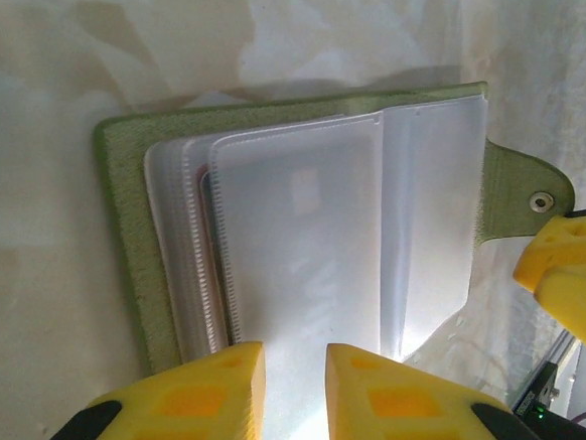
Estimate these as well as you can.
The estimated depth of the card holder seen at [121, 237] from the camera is 8.2 centimetres.
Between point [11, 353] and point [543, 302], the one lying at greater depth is point [543, 302].
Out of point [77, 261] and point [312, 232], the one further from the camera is point [312, 232].
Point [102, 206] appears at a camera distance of 7.8 centimetres.
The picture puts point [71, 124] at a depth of 7.2 centimetres.
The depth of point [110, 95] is 7.5 centimetres.
